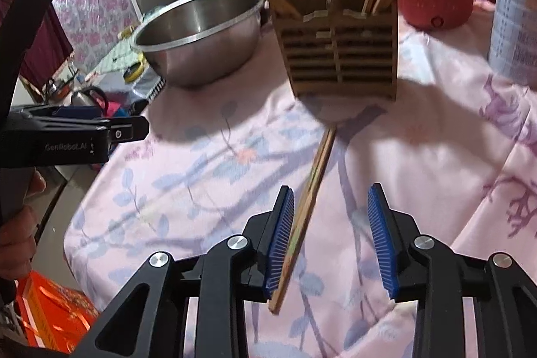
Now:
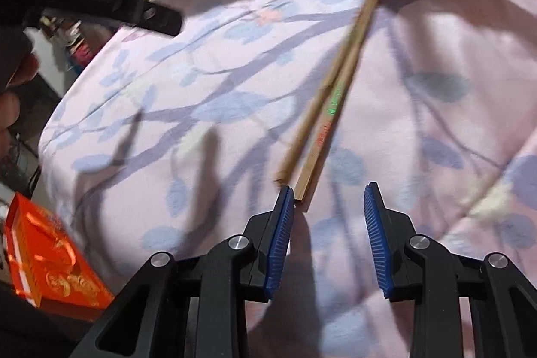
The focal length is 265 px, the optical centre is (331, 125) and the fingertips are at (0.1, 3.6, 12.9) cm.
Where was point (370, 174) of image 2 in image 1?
[326, 288]
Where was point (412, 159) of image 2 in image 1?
[352, 278]
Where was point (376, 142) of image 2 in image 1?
[330, 267]
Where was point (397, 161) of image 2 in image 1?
[343, 279]
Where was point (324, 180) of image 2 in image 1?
[297, 293]
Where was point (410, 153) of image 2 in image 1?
[351, 273]
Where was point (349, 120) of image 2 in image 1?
[310, 251]
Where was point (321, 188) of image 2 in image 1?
[295, 299]
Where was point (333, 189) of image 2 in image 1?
[304, 299]
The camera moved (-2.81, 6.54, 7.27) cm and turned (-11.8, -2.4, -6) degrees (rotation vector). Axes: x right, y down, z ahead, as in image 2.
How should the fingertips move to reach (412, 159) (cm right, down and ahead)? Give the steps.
Match in image 1: (352, 278)
Lens distortion: noticeable, but triangulation still works here
Corrected for the turn = (352, 278) rotated by (11.8, 2.4, 6) degrees = (349, 214)
Shift in x = 349 − 412 = -63 px
Pixels from centre = 349 − 331 = 18 px
Depth = (focal length × move right − pixels from centre × move ahead) / shift = (265 × (-2.81) − 18 × 7.27) / (-63) = (-744.65 − 130.86) / (-63) = -875.51 / (-63) = 13.9 cm
Right of the camera ≈ 4.4 cm
Down from the camera ≈ 1.9 cm
Offset = (right, down, depth) − fingertips = (4.4, 1.9, 13.9) − (0.1, 3.6, 12.9) = (4.3, -1.7, 1.0) cm
If I closed now, would that point be between the fingertips? maybe
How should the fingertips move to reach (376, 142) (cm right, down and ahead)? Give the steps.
Match in image 1: (330, 267)
Lens distortion: too large to triangulate
Estimated depth ≈ 14.6 cm
Right of the camera = (x − centre x) × depth / focal length = (376 − 331) × 14.6 / 265 = 2.5 cm
Down from the camera = (y − centre y) × depth / focal length = (142 − 125) × 14.6 / 265 = 0.9 cm
Offset = (right, down, depth) − fingertips = (2.5, 0.9, 14.6) − (0.1, 3.6, 12.9) = (2.4, -2.7, 1.7) cm
If I closed now, would that point be between the fingertips? no
